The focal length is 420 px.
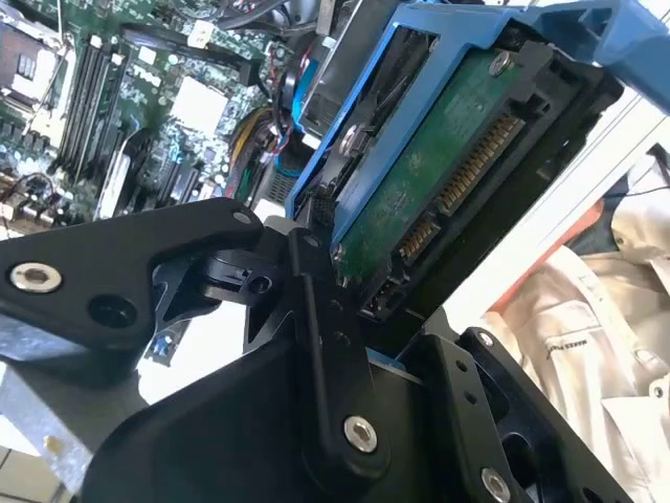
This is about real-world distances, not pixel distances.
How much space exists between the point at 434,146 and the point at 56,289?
0.279 ft

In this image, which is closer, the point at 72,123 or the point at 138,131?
the point at 138,131

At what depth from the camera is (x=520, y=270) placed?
0.551 metres

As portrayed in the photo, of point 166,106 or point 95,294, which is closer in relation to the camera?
point 95,294

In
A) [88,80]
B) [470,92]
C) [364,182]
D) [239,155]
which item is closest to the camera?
[470,92]

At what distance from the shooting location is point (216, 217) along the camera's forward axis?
99mm

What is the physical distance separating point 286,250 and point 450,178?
1.76 inches

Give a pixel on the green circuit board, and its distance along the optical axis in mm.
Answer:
(439, 178), 96 mm

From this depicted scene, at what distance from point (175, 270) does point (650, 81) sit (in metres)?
0.101

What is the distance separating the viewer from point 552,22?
0.086 m

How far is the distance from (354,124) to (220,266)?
8.9 centimetres

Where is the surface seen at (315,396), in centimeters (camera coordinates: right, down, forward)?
(-0.3, 2.4, 6.7)

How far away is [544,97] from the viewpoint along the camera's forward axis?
81 millimetres

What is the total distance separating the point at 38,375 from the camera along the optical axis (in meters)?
0.060

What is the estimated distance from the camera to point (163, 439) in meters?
0.056

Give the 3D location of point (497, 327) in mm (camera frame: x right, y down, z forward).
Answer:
(287, 135, 721)

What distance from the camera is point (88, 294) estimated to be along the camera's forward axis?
6.5 cm

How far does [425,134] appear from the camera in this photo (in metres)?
0.109
